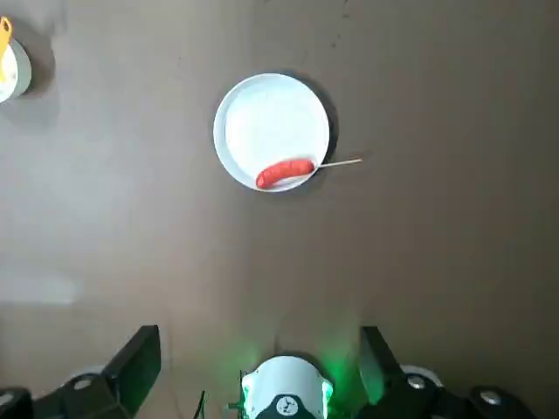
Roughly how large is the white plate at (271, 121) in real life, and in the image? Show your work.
True size: about 18.5 cm
Edges: (271, 73), (271, 191)
Apparent size = 191 - 73 = 118 px
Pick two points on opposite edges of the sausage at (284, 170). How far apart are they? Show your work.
True size: about 9.6 cm
Edges: (256, 181), (312, 161)
Apparent size = sqrt((312 - 256)^2 + (181 - 161)^2) = 59 px
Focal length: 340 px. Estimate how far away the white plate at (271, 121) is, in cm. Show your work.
Depth = focal length * true size / apparent size = 340 * 18.5 / 118 = 53.3 cm
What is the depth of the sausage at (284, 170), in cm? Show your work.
Depth = focal length * true size / apparent size = 340 * 9.6 / 59 = 55.3 cm
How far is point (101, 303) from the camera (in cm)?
66.7
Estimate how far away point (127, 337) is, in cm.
68.8
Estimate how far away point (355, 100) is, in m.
0.533
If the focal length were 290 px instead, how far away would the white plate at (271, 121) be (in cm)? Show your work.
Depth = focal length * true size / apparent size = 290 * 18.5 / 118 = 45.5 cm
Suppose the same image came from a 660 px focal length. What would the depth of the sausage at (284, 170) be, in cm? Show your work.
Depth = focal length * true size / apparent size = 660 * 9.6 / 59 = 107.4 cm
